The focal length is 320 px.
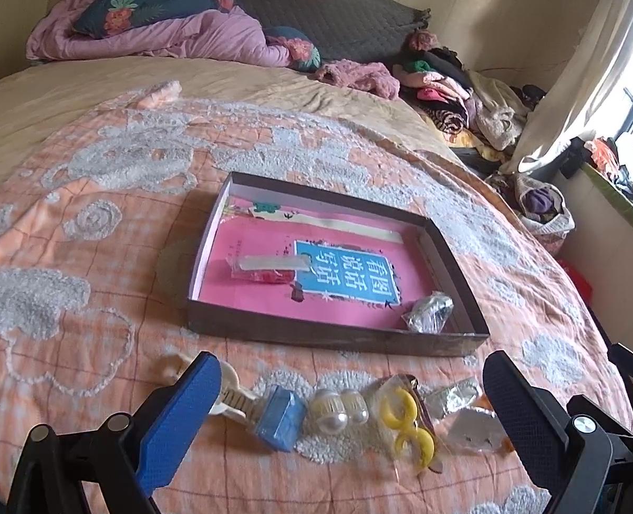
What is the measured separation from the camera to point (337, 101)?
107.9 cm

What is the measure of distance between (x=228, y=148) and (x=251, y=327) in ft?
1.258

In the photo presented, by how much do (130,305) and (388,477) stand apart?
0.861ft

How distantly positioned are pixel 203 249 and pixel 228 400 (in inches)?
5.87

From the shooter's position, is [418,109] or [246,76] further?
[418,109]

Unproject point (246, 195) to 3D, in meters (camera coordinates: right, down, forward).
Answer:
(-0.096, -0.083, 0.428)

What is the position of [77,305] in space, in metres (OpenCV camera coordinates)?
(-0.217, 0.040, 0.231)

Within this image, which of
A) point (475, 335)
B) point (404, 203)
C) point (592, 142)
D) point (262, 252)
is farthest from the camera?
point (592, 142)

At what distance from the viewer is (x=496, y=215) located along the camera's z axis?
67.1 centimetres

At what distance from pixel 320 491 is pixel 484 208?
69.6cm

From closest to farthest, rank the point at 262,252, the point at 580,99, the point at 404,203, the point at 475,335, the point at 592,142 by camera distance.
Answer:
the point at 475,335 < the point at 262,252 < the point at 404,203 < the point at 580,99 < the point at 592,142

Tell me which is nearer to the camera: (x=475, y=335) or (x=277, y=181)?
(x=475, y=335)

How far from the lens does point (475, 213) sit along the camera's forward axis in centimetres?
65.1

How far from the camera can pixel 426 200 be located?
2.037 ft

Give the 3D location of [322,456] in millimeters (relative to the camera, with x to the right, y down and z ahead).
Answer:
(1, 152, 214)

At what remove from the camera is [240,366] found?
0.813ft

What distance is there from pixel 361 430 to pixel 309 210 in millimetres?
301

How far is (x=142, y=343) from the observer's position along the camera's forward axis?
0.231 metres

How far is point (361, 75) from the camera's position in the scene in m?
1.410

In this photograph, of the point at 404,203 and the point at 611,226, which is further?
the point at 611,226

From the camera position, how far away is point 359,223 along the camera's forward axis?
462 mm

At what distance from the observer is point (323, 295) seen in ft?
1.098

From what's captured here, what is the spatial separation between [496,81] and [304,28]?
50.54 inches
